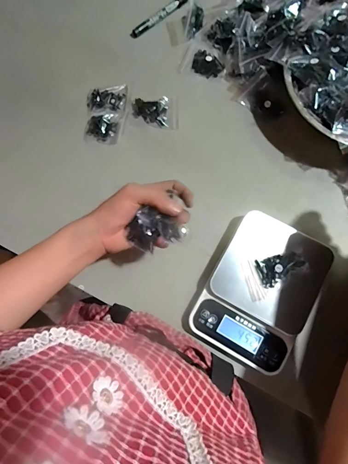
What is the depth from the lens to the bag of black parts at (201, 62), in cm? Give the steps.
Edges: (183, 53), (223, 72)
Actual size across the line of sight ≈ 7.7 cm
Size in the image = √((223 - 183)² + (72 - 53)²) = 44 px
Focal length ≈ 310 px
Distance = focal length · actual size / size in the image = 310 · 7.7 / 44 = 54.2 cm
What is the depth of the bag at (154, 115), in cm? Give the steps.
Edges: (131, 112), (177, 112)
Actual size across the line of sight ≈ 7.8 cm
Size in the image = 177 - 131 = 46 px
Distance = focal length · actual size / size in the image = 310 · 7.8 / 46 = 52.6 cm
